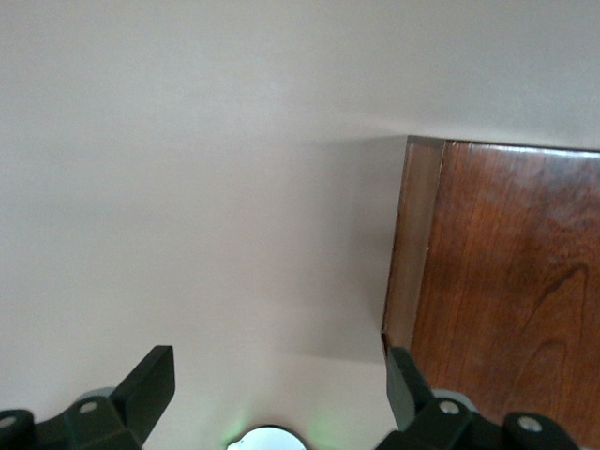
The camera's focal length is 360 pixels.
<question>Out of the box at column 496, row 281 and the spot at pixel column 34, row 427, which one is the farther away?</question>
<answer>The box at column 496, row 281 is further.</answer>
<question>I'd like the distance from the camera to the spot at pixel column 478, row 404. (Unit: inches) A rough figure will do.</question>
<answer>17 in.</answer>
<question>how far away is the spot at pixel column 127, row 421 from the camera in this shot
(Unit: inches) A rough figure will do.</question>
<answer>I'd say 4 in.</answer>
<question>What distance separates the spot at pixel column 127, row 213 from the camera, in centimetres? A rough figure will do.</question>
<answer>I'd say 64 cm.</answer>
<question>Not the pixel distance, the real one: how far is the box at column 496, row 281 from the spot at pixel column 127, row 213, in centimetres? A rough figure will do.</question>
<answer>That's roughly 58 cm.</answer>
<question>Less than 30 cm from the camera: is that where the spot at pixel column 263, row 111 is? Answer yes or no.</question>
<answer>no</answer>
